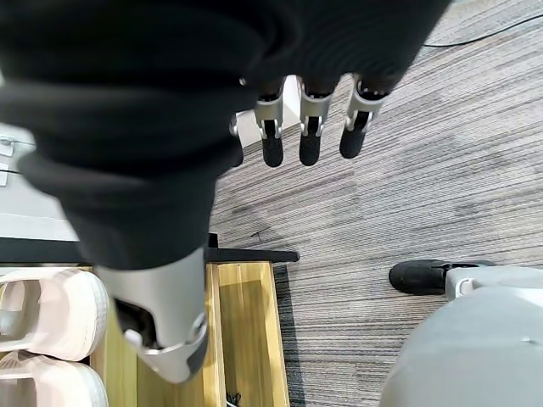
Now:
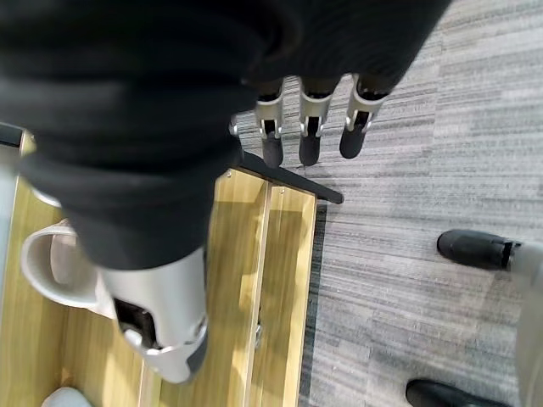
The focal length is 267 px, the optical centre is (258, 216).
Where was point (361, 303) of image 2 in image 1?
[342, 360]
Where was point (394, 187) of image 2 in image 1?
[338, 235]
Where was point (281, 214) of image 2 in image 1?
[241, 286]
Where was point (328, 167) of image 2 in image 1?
[278, 229]
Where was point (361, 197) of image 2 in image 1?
[314, 250]
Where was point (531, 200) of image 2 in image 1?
[452, 222]
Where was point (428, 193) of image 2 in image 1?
[368, 234]
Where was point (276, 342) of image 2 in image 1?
out of view
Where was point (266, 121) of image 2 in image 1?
on the gripper
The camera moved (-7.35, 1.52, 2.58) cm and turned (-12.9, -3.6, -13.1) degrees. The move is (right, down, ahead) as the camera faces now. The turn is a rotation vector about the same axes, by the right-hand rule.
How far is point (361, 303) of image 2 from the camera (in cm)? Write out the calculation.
In image 1: (342, 360)
Lens distortion: small
Without the rotation = (342, 360) rotated by (12.9, 3.6, 13.1) degrees = (326, 307)
Parallax in x = 326 - 361 = -35 px
Pixels from centre = 326 - 258 = 68 px
Depth = (focal length * move right - pixels from centre * move ahead) / parallax = (267 * (-7.35) - 68 * 2.58) / (-35) = (-1962.45 - 175.44) / (-35) = -2137.89 / (-35) = 61.1 cm
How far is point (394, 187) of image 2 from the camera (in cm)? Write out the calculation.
In image 1: (338, 235)
Lens distortion: small
Without the rotation = (338, 235) rotated by (12.9, 3.6, 13.1) degrees = (357, 195)
Parallax in x = 357 - 394 = -37 px
Pixels from centre = 357 - 258 = 99 px
Depth = (focal length * move right - pixels from centre * move ahead) / parallax = (267 * (-7.35) - 99 * 2.58) / (-37) = (-1962.45 - 255.42) / (-37) = -2217.87 / (-37) = 59.9 cm
